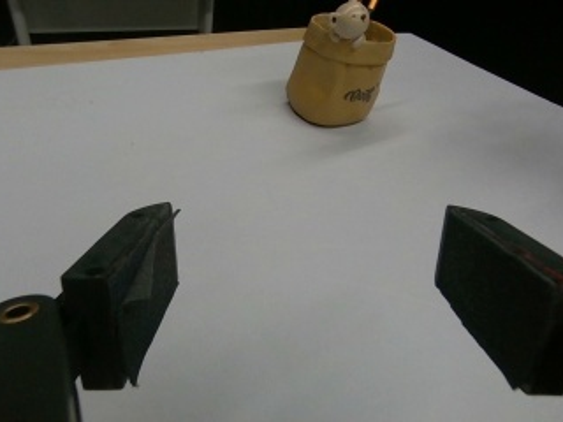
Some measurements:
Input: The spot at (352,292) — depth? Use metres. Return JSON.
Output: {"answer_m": 0.218}
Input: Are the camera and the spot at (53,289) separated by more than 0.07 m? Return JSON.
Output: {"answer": true}
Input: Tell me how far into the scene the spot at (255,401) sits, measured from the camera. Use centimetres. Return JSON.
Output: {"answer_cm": 16.4}
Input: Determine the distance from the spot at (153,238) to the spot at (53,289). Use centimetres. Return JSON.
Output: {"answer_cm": 13.6}
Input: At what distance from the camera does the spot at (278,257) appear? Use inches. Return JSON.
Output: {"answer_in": 8.9}
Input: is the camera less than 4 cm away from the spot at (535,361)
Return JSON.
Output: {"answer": false}
